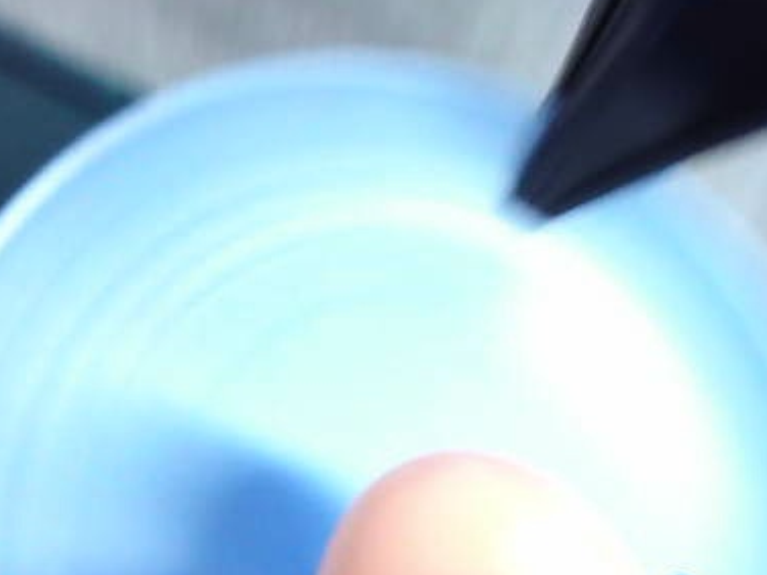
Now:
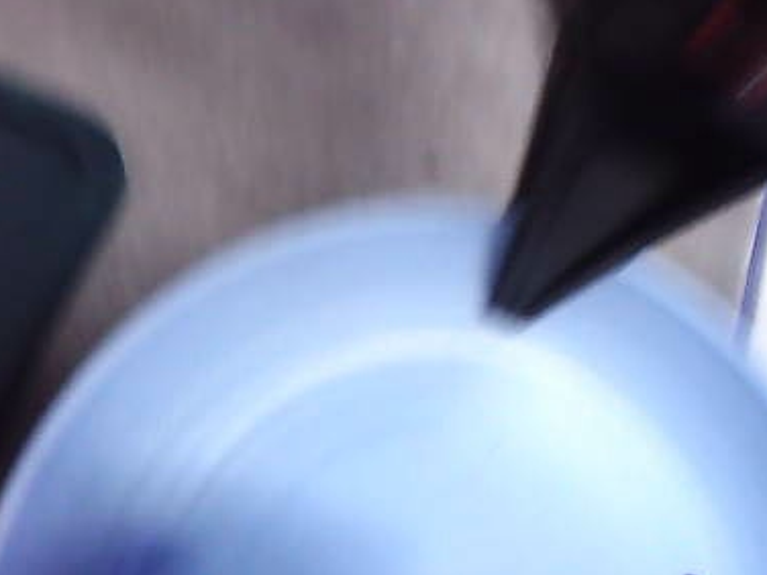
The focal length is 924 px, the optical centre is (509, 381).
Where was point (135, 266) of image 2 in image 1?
hidden
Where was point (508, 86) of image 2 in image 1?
hidden
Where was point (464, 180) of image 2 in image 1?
hidden
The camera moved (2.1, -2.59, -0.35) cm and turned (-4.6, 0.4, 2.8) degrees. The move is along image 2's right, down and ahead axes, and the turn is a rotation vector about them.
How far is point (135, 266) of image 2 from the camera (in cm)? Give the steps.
In image 1: hidden, so can't triangulate
Estimated depth ≈ 30.2 cm
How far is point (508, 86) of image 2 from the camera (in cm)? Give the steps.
In image 1: hidden, so can't triangulate
Estimated depth ≈ 37.6 cm
